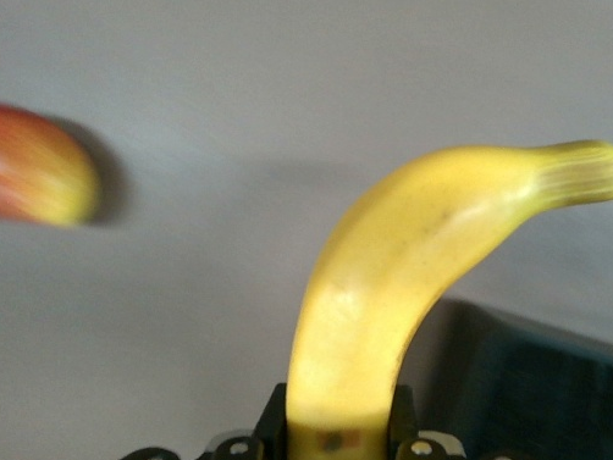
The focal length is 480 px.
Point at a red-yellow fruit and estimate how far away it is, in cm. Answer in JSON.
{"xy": [25, 179], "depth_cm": 24.4}
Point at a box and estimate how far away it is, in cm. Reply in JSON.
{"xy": [586, 428], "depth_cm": 32.5}
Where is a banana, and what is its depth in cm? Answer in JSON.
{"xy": [403, 269], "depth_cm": 12.1}
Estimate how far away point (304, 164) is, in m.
0.294
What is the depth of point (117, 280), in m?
0.298
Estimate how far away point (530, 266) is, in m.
0.309
